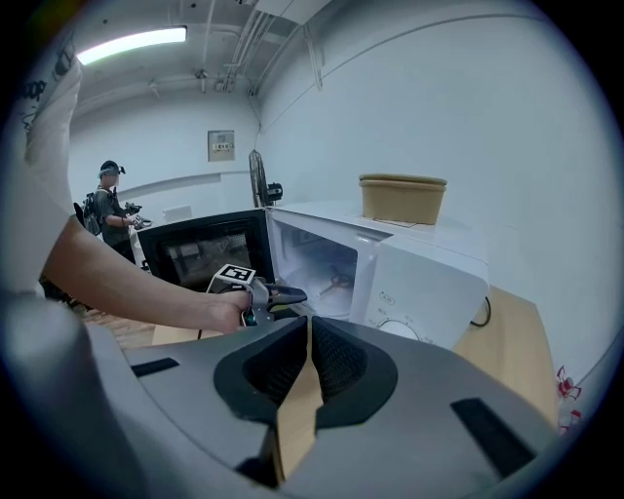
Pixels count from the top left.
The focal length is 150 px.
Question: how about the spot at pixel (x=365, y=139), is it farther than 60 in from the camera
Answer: nope

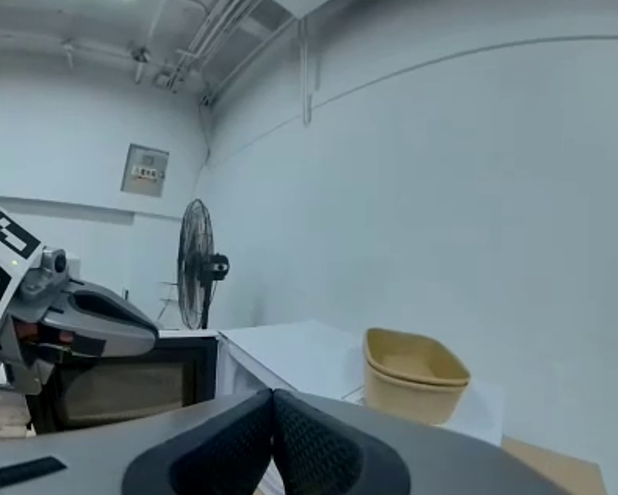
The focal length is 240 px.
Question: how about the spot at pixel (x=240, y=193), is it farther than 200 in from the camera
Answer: nope

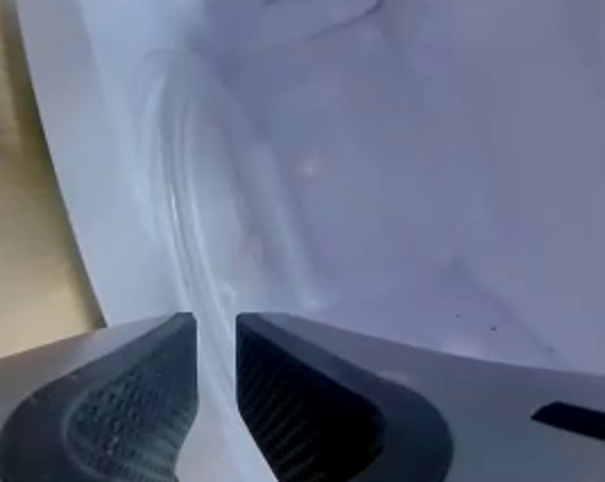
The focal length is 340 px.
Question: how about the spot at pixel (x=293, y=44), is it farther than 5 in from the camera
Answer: yep

